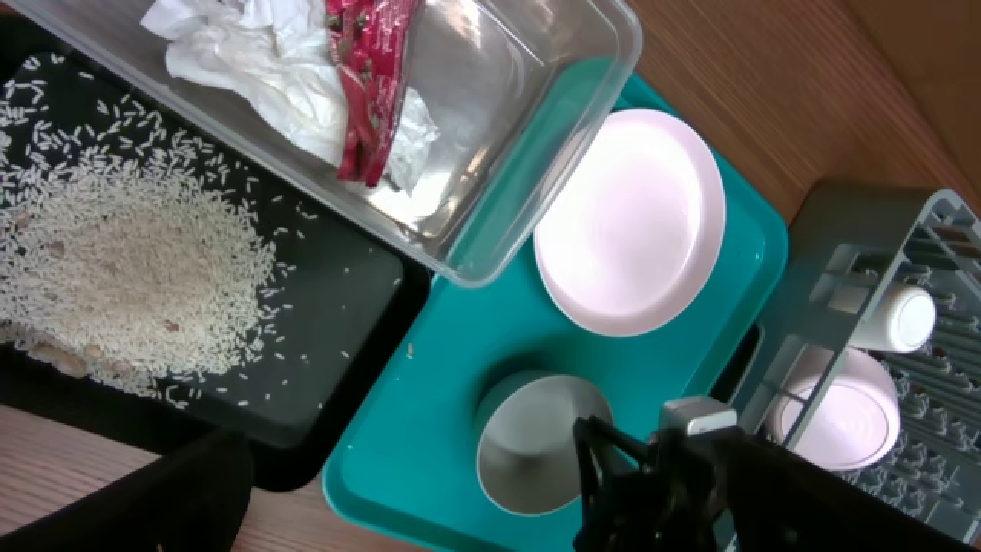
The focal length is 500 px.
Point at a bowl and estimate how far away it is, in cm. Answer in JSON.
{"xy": [632, 227], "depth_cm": 42.6}
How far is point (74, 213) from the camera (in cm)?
29.3
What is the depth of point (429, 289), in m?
0.372
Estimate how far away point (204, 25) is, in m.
0.272
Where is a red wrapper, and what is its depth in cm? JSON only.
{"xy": [370, 23], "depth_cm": 28.4}
